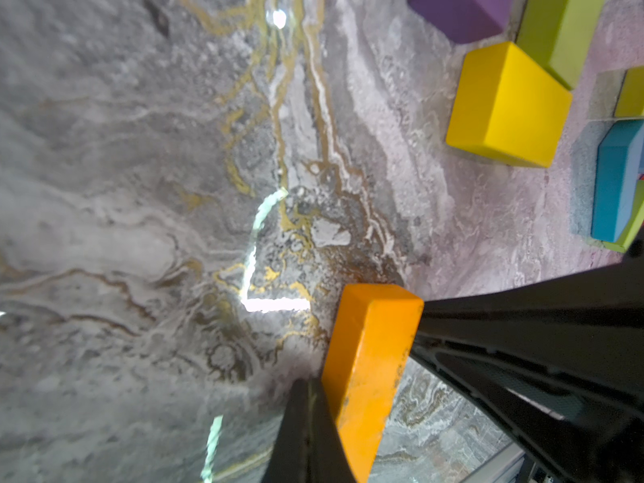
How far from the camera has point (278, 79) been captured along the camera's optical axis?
0.211 ft

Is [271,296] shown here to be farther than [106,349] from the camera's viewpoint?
Yes

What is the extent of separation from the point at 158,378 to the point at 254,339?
26 mm

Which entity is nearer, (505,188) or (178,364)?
(178,364)

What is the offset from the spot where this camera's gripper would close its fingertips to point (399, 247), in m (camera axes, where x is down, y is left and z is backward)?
(-0.047, -0.035, -0.011)

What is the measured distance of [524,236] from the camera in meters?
0.171

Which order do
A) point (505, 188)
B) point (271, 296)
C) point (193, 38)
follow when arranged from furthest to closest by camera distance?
point (505, 188) → point (271, 296) → point (193, 38)

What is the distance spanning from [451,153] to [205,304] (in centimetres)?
10.3

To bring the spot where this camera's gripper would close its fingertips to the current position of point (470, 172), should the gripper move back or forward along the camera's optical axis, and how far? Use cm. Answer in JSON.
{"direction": "forward", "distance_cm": 2.5}

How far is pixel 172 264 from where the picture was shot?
0.062 meters

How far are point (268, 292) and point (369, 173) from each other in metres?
0.047

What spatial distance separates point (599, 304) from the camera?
0.270 ft

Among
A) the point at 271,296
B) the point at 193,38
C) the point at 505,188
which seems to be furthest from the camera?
the point at 505,188

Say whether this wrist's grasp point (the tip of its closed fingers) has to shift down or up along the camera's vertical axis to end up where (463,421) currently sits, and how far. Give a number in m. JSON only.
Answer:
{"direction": "down", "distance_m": 0.070}

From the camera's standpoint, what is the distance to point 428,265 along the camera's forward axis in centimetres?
12.2

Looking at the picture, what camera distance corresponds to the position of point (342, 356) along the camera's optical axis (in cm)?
9.1

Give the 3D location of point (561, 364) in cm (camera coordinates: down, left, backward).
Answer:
(3.0, -6.3, -7.6)

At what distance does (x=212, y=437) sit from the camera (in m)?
0.081

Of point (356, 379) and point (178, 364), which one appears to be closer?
point (178, 364)

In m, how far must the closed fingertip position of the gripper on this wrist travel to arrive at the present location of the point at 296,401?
0.016

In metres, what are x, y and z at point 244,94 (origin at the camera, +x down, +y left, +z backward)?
(-0.032, 0.018, -0.061)

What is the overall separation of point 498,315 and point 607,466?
1.78 inches

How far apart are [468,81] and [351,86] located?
5.0 cm

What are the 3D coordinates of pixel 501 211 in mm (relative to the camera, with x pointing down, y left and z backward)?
(-15, -93, -146)

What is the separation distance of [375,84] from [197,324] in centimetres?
8.1

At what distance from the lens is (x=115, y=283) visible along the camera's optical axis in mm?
56

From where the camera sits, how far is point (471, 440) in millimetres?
221
